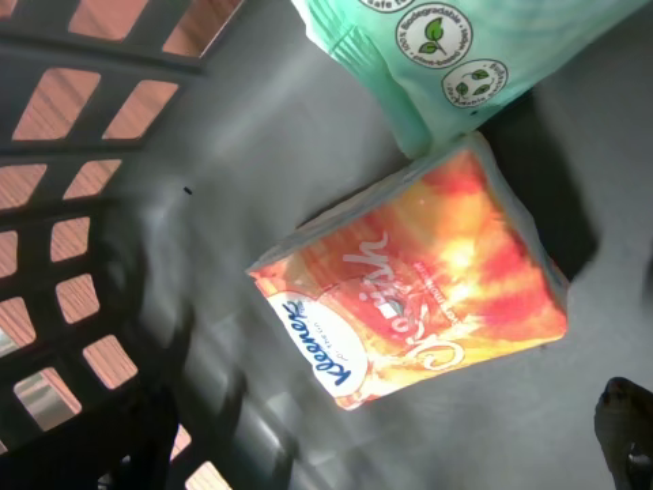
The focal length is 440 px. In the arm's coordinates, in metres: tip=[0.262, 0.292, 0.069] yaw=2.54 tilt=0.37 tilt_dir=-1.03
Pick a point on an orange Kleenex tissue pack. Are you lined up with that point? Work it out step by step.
Orange Kleenex tissue pack: pixel (414, 278)
Where the gripper would land: (408, 352)
Offset right in the picture ≈ 0.002 m
Offset up in the picture ≈ 0.022 m
Picture right, in the arm's axes = (cos(yaw), sin(yaw)) = (cos(2.54), sin(2.54)) = (-0.824, 0.566)
Picture up, in the arm's axes = (-sin(yaw), cos(yaw)) = (-0.566, -0.824)
Move = offset right × picture right + offset up × picture up = 0.002 × (-0.824, 0.566) + 0.022 × (-0.566, -0.824) = (-0.014, -0.017) m
Target = tip + move = (0.262, 0.292) + (-0.014, -0.017) = (0.248, 0.275) m
Distance to move = √((-0.014)² + (-0.017)²) = 0.022 m
Lined up (within 0.02 m)? 0.022 ≥ 0.02, so no
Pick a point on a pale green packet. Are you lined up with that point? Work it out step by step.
Pale green packet: pixel (463, 55)
Where the gripper would land: (408, 352)
Offset right in the picture ≈ 0.011 m
Offset up in the picture ≈ 0.071 m
Picture right, in the arm's axes = (cos(yaw), sin(yaw)) = (cos(2.54), sin(2.54)) = (-0.824, 0.566)
Picture up, in the arm's axes = (-sin(yaw), cos(yaw)) = (-0.566, -0.824)
Move = offset right × picture right + offset up × picture up = 0.011 × (-0.824, 0.566) + 0.071 × (-0.566, -0.824) = (-0.049, -0.052) m
Target = tip + move = (0.262, 0.292) + (-0.049, -0.052) = (0.213, 0.240) m
Distance to move = √((-0.049)² + (-0.052)²) = 0.071 m
Lined up (within 0.02 m)? 0.071 ≥ 0.02, so no
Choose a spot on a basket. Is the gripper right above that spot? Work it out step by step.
Basket: pixel (27, 177)
Where the gripper would land: (408, 352)
Offset right in the picture ≈ -0.108 m
Offset up in the picture ≈ 0.041 m
Picture right, in the arm's axes = (cos(yaw), sin(yaw)) = (cos(2.54), sin(2.54)) = (-0.824, 0.566)
Picture up, in the arm's axes = (-sin(yaw), cos(yaw)) = (-0.566, -0.824)
Move = offset right × picture right + offset up × picture up = -0.108 × (-0.824, 0.566) + 0.041 × (-0.566, -0.824) = (0.066, -0.095) m
Target = tip + move = (0.262, 0.292) + (0.066, -0.095) = (0.328, 0.197) m
Distance to move = √(0.066² + (-0.095)²) = 0.116 m
Lined up (within 0.02 m)? 0.116 ≥ 0.02, so no
